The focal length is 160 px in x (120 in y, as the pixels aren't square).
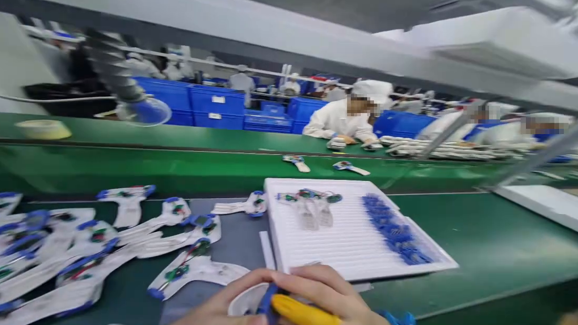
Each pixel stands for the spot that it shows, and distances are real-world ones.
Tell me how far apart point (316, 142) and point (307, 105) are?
38.30 inches

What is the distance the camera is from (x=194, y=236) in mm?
311

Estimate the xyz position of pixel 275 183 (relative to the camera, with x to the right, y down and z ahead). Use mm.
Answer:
(-42, 88, 496)

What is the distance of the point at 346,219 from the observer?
44.2 cm

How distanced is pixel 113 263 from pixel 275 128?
2067mm

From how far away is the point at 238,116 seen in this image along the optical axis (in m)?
1.928

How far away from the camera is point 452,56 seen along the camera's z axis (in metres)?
0.350

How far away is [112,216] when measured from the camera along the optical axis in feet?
1.047

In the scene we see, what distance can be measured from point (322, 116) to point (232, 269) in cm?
122.6

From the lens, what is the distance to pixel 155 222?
0.326 m

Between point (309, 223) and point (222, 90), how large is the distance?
1.966 metres

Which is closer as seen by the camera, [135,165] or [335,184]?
[335,184]

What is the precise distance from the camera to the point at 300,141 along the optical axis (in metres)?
1.277

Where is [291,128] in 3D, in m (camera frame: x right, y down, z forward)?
(0.025, -0.595, 2.228)

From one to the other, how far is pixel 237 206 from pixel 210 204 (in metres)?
0.074

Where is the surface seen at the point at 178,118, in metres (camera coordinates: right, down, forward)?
(-1.240, -0.664, 1.754)

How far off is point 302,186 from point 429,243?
0.360 m

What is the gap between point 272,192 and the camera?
0.465 meters

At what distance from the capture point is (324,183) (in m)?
0.560
